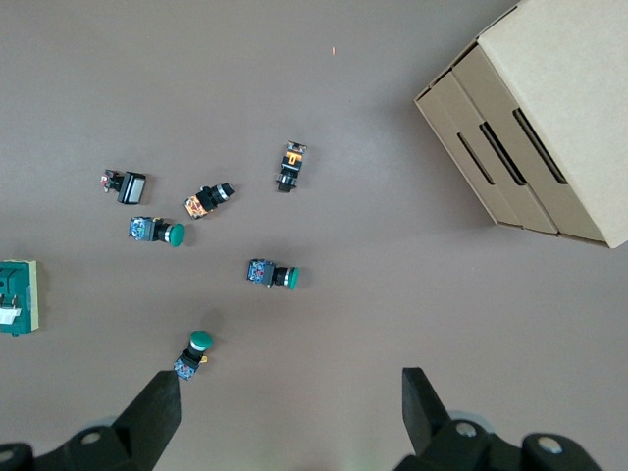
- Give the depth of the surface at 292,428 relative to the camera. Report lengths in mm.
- 669 millimetres.
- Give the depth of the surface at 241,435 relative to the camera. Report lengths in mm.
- Approximately 673 millimetres.
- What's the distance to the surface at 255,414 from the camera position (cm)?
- The camera is 66.7 centimetres from the surface at 255,414.
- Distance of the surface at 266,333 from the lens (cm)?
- The camera is 64.7 centimetres from the surface at 266,333.
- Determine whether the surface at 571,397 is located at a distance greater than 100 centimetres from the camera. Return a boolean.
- False
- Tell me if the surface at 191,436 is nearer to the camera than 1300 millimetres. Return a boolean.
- True
